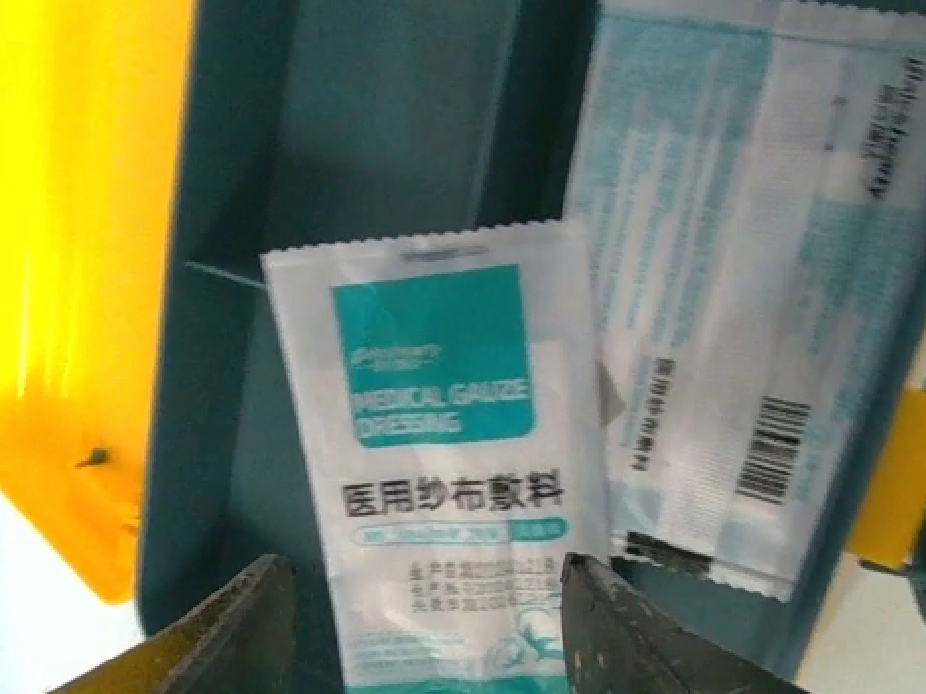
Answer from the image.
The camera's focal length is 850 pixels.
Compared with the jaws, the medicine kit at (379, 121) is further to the left in the image.
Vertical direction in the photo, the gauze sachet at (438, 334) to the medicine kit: up.
